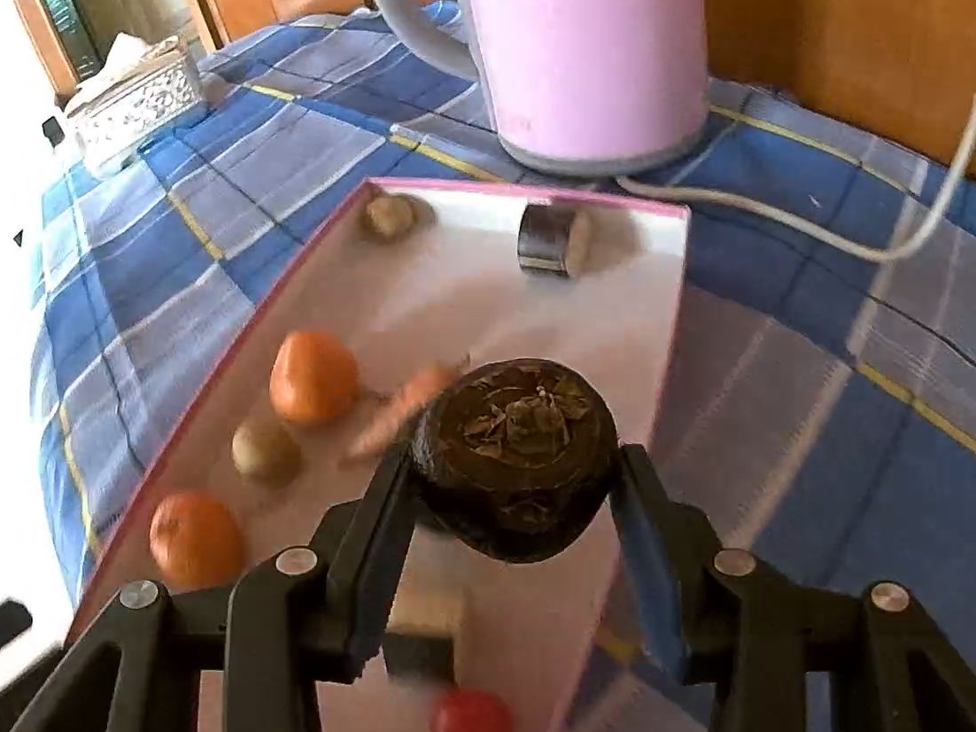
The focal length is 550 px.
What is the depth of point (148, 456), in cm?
22.7
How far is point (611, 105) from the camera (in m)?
0.28
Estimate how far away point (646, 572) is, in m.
0.08
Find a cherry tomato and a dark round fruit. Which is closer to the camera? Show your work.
Cherry tomato: pixel (473, 727), depth ≈ 12.5 cm
Dark round fruit: pixel (517, 447), depth ≈ 10.5 cm
Depths: 10.5 < 12.5
Closer to the camera: dark round fruit
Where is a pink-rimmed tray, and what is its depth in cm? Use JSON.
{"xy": [448, 291], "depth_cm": 27.3}
